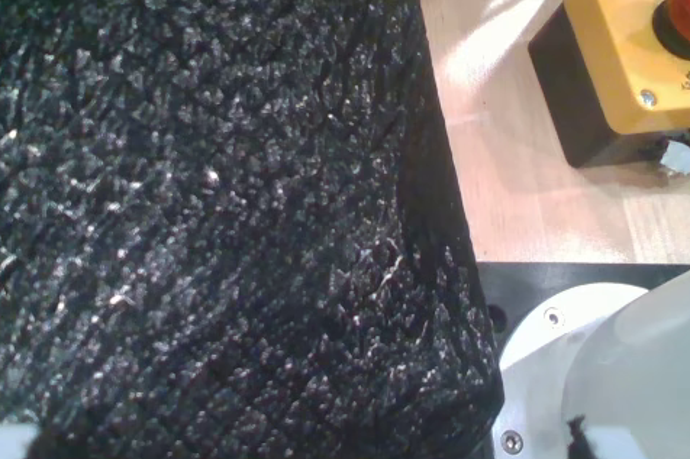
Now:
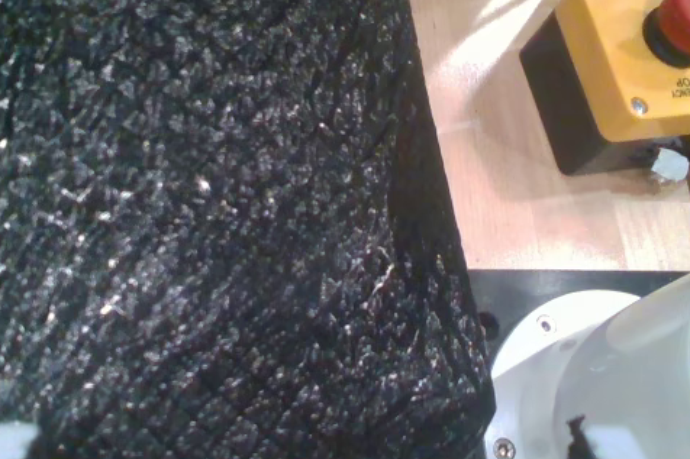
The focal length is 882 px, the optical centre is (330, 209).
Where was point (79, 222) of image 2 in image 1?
[88, 212]
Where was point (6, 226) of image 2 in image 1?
[16, 216]
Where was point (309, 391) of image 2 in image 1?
[318, 382]
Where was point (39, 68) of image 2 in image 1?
[49, 59]
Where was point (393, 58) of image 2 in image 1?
[402, 50]
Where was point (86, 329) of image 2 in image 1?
[95, 319]
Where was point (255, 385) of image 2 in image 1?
[264, 376]
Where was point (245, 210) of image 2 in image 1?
[254, 201]
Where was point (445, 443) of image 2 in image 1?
[454, 434]
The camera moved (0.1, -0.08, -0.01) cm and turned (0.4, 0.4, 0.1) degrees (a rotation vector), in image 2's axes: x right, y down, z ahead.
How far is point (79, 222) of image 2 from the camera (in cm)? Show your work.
Same point in image 1: (88, 212)
Lens distortion: small
With the camera's turn undone = (88, 212) rotated by (-0.4, -0.4, -0.1) degrees = (81, 219)
Disparity in y = 219 - 222 = -3 px, too small to triangulate
Estimated depth ≈ 23.2 cm
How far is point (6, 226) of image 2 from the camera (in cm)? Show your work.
Same point in image 1: (16, 216)
Lens distortion: small
With the camera's turn undone = (16, 216) rotated by (-0.4, -0.4, -0.1) degrees = (9, 223)
Disparity in x = 9 - 6 = 3 px, too small to triangulate
Estimated depth ≈ 22.7 cm
